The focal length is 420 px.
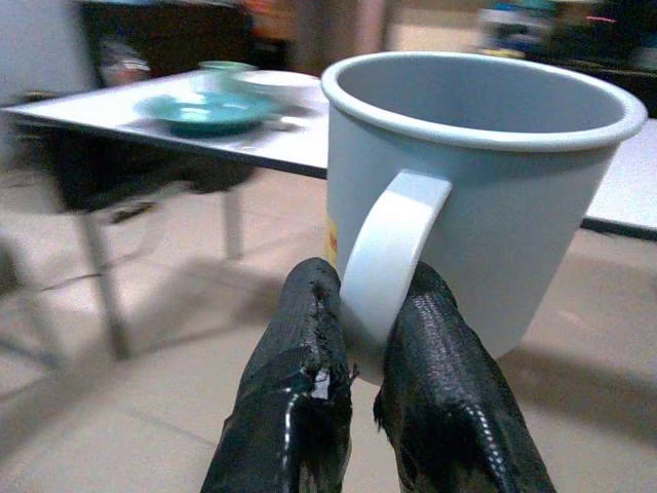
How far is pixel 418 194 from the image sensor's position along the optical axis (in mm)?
78

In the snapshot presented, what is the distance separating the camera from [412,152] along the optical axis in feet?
0.299

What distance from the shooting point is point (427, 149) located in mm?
89

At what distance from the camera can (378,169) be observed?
0.326 feet

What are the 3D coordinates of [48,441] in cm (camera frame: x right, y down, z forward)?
(-57.7, 41.2, 86.8)

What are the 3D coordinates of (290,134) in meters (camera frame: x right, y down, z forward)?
(-0.064, -0.183, 0.714)

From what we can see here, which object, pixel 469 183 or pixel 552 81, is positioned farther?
pixel 552 81

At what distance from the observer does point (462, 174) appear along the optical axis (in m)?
0.089

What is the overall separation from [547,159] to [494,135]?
1.4cm

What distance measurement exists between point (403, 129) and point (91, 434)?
103.6 cm

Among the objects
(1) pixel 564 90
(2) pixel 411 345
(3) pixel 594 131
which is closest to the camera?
(2) pixel 411 345

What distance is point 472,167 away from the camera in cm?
8.8

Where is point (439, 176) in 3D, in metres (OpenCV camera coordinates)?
(0.024, -0.014, 0.091)

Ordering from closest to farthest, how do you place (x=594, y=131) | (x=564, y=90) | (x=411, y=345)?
1. (x=411, y=345)
2. (x=594, y=131)
3. (x=564, y=90)

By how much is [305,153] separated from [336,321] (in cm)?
58.4

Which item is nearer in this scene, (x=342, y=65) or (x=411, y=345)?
(x=411, y=345)

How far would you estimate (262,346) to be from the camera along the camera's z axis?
6.5cm

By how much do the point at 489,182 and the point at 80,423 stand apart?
1062 mm

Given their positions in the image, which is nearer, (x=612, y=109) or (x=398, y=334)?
(x=398, y=334)

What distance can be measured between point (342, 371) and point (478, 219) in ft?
0.196

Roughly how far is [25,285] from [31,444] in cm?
32.6

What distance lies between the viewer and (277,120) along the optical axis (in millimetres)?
755

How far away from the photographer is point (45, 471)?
32.72 inches
